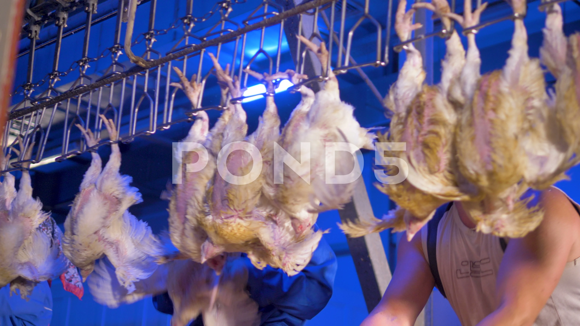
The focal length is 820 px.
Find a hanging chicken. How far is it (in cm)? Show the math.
Pixel: (246, 200)
Opposite edges: (210, 54), (260, 267)
Size in the image = √((260 - 210)² + (267 - 54)²) = 219 px
Real size ≈ 53.6 cm
Depth = focal length · real size / size in the image = 820 · 53.6 / 219 = 200.7 cm
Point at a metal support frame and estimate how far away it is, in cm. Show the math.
Pixel: (367, 249)
Opposite edges: (356, 181), (377, 304)
Size in the image = √((377 - 356)² + (304 - 181)²) = 125 px
Real size ≈ 35.3 cm
Depth = focal length · real size / size in the image = 820 · 35.3 / 125 = 231.6 cm
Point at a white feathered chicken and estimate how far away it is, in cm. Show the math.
Pixel: (109, 220)
Opposite edges: (101, 115), (129, 289)
Size in the image = √((129 - 101)² + (289 - 115)²) = 176 px
Real size ≈ 51.3 cm
Depth = focal length · real size / size in the image = 820 · 51.3 / 176 = 239.0 cm
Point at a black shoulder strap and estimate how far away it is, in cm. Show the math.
Pixel: (434, 245)
Opposite edges: (439, 206), (441, 293)
Size in the image = √((441 - 439)² + (293 - 206)²) = 87 px
Real size ≈ 21.6 cm
Depth = focal length · real size / size in the image = 820 · 21.6 / 87 = 203.6 cm
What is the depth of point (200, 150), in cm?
213.6
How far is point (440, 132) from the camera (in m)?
1.694
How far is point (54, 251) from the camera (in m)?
2.698
